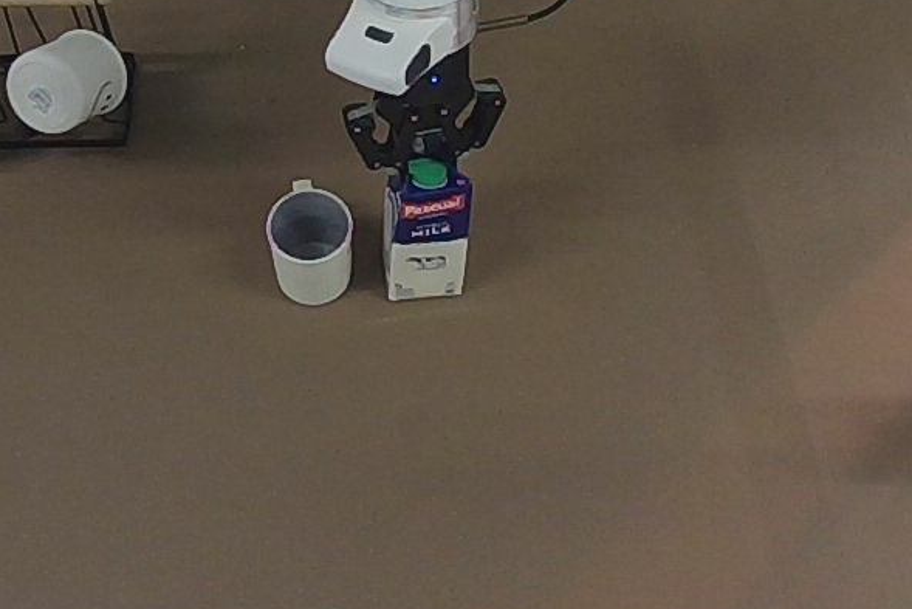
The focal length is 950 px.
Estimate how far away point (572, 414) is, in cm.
90.8
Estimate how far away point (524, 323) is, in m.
0.965
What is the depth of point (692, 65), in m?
1.167
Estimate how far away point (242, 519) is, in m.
0.846
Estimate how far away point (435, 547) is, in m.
0.837
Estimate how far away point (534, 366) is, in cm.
93.8
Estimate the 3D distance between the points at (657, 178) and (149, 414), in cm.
59.9
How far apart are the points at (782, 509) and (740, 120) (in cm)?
44.9
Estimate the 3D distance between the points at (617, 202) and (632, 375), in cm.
20.4
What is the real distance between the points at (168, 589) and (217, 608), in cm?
4.6
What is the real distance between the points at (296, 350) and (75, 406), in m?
0.215
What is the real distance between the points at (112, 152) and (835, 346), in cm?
79.7
